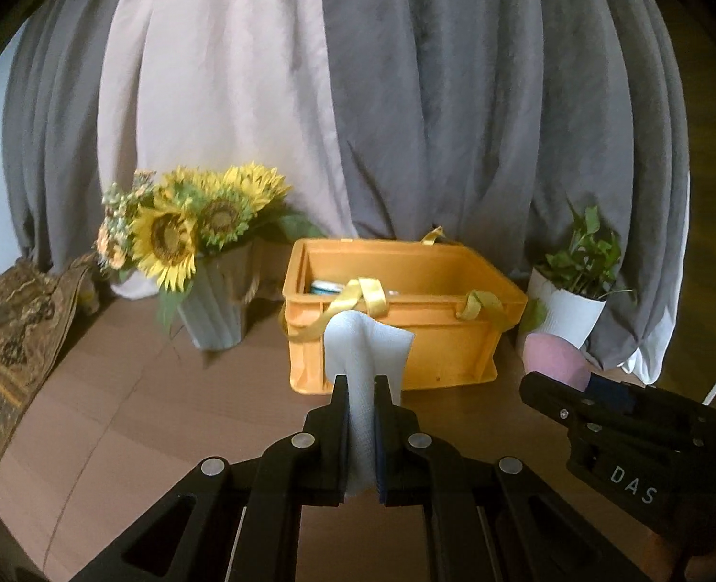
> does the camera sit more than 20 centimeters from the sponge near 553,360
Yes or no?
no
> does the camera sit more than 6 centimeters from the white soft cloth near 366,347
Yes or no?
yes
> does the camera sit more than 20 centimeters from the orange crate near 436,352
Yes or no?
yes
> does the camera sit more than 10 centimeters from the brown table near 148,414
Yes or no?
yes
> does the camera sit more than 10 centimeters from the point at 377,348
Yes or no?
yes
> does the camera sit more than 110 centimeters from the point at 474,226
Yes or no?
no
